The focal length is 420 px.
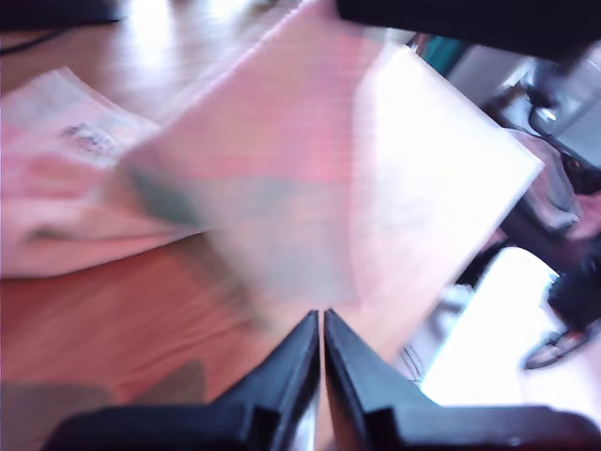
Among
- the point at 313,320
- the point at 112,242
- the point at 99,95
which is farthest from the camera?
the point at 99,95

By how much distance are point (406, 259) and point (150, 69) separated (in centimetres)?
32.4

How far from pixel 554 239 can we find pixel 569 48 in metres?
0.94

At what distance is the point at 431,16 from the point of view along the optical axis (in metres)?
0.15

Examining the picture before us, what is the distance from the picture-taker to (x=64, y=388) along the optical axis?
24.3 centimetres

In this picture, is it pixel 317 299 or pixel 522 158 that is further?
pixel 522 158

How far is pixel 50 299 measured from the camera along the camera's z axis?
269 mm

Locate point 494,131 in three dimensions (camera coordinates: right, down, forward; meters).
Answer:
(0.296, -0.158, 0.675)

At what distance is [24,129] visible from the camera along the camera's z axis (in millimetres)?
334

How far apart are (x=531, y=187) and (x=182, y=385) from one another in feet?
3.25

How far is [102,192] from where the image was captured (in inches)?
12.96

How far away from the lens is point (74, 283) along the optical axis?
0.920 feet

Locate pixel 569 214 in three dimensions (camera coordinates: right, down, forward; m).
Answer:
(0.629, -0.038, 1.023)

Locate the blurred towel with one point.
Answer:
[310,188]

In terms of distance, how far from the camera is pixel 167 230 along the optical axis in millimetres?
331

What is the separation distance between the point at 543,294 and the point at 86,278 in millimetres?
448

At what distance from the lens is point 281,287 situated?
344 mm

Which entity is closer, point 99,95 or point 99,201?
point 99,201
